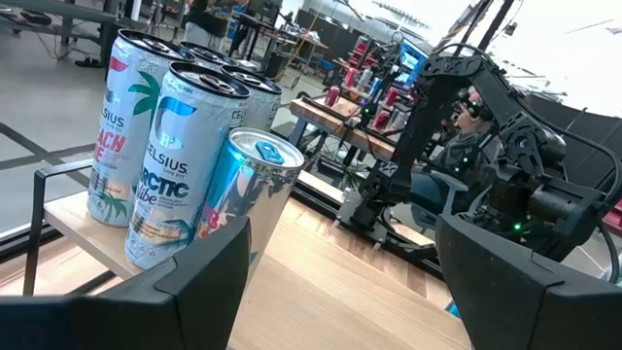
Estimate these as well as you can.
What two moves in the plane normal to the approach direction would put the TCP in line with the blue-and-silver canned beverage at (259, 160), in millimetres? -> 42 mm to the left, 0 mm up.
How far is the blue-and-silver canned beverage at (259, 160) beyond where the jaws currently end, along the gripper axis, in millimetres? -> About 84 mm.
